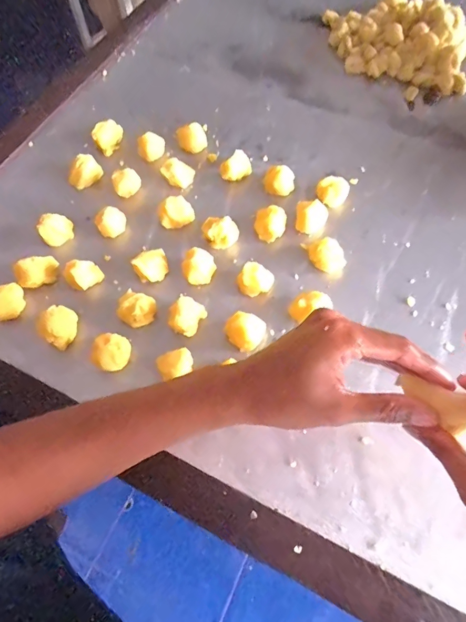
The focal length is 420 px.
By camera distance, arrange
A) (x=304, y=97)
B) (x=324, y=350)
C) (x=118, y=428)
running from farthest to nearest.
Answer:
1. (x=304, y=97)
2. (x=118, y=428)
3. (x=324, y=350)

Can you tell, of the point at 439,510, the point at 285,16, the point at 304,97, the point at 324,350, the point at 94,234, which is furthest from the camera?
the point at 285,16

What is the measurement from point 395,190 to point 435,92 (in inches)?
7.11

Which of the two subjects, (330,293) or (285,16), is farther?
(285,16)

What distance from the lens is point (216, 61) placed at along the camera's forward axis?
55.2 cm

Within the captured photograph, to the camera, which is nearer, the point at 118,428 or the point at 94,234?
the point at 118,428

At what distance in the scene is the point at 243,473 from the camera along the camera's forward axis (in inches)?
13.02

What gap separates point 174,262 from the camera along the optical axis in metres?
0.441

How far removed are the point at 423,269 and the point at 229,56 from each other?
0.384m

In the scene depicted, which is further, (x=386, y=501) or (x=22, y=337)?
(x=22, y=337)

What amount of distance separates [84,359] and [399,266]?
322 mm

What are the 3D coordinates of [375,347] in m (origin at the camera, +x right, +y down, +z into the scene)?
(0.086, 0.022, 0.249)

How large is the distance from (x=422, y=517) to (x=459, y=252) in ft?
0.830

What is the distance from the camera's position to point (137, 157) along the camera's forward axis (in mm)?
508

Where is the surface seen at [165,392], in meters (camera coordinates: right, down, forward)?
(-0.048, 0.058, 0.298)

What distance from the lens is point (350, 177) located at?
1.555 feet

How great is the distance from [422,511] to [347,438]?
74 millimetres

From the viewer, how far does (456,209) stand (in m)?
0.439

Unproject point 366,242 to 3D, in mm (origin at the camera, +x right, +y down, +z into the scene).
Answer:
(139, -72, 433)

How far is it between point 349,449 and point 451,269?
0.209m

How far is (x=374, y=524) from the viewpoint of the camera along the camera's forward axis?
31.3 centimetres

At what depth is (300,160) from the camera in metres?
0.490

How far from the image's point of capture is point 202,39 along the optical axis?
1.874 ft
